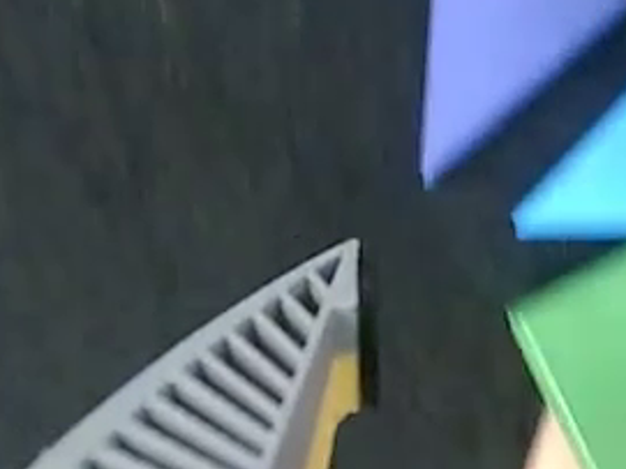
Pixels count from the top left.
Depth estimate for pixel (262,61), please. Round it.

Approximately 7 in.

Quick one: depth of pixel (343,19)? Round it.

Roughly 7 in from the viewpoint.

Could you estimate how far pixel (520,370) is from the camera? Round it.

7 in from the camera.

Distance of pixel (428,63) from the lens? Round it.

Somewhere near 7 in.

Any idea how far pixel (520,370) is from pixel (243,93)? Round it.

3 in or so.

Distance from camera to pixel (211,273): does it exceed 20 in? (Y/N)

N.

Distance from camera to pixel (162,301): does it exceed 20 in? (Y/N)

N.

